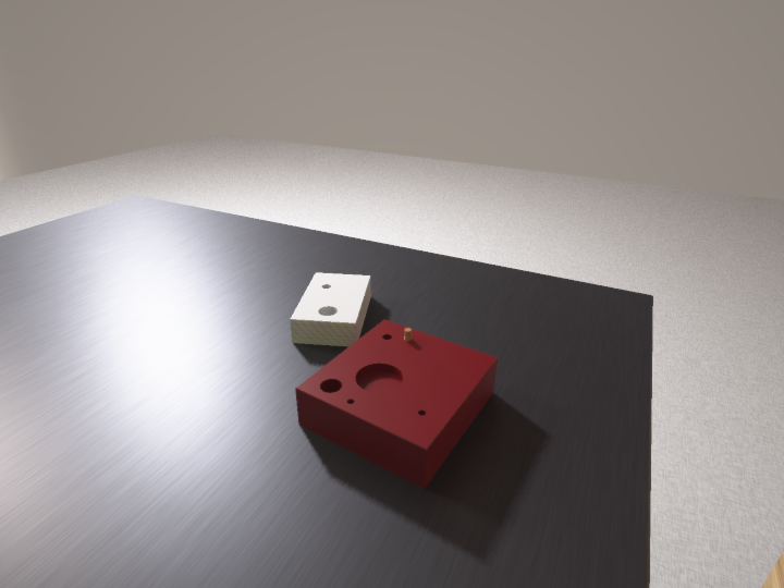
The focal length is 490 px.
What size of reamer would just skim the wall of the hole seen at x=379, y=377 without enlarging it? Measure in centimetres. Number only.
3
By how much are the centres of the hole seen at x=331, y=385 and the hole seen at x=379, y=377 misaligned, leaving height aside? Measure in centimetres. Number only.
3
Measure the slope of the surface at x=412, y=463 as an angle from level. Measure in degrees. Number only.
90
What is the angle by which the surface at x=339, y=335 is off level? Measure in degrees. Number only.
90
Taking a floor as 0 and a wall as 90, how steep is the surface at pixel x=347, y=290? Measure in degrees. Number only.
0
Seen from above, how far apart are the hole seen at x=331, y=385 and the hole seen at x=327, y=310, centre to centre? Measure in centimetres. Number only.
12
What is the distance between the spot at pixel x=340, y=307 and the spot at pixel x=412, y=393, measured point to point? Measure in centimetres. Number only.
15
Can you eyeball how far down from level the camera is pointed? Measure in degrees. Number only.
28
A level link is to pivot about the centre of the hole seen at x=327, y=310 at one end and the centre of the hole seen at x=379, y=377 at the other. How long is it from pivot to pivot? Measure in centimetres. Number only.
12
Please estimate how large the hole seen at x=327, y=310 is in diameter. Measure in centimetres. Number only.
2
